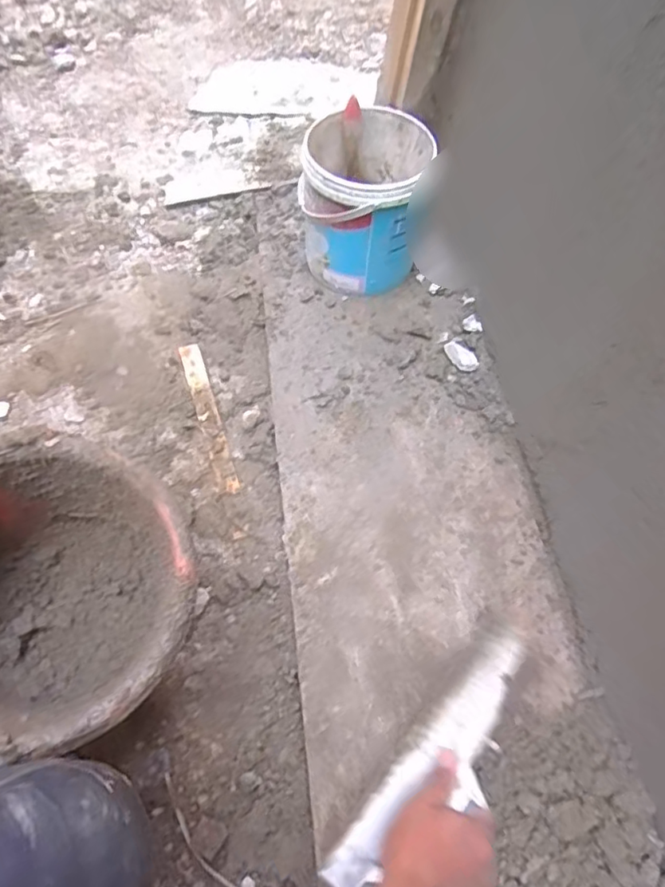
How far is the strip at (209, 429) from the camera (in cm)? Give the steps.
Edge pixels: (187, 344), (232, 495)
True span ≈ 22.0 cm
Span in the image = √((232 - 187)² + (495 - 344)²) = 158 px
Focal length ≈ 570 px
Depth = focal length × true span / span in the image = 570 × 22.0 / 158 = 79.4 cm
